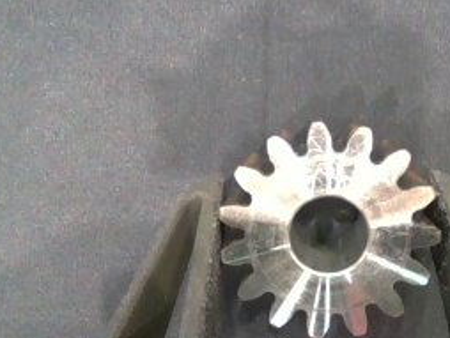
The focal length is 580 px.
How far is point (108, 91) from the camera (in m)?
0.129
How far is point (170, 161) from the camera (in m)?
0.131
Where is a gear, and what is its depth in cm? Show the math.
Position in the image: (335, 234)
Endpoints: (325, 126), (333, 313)
Size in the image = sqrt((333 - 325)**2 + (313 - 126)**2) = 187 px
Physical size ~ 3.6 cm
Depth = focal length * physical size / size in the image = 580 * 3.6 / 187 = 11.2 cm
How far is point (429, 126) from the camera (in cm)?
12.5
